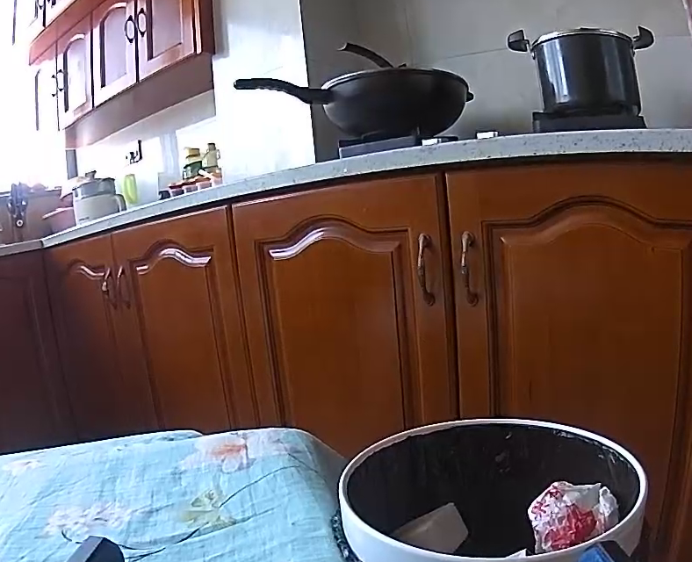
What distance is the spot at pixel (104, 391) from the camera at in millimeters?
1422

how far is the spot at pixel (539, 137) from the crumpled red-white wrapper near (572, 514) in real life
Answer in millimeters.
530

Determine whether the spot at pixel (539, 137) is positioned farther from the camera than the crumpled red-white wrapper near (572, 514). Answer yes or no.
Yes

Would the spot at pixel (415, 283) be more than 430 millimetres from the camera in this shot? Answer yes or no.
Yes

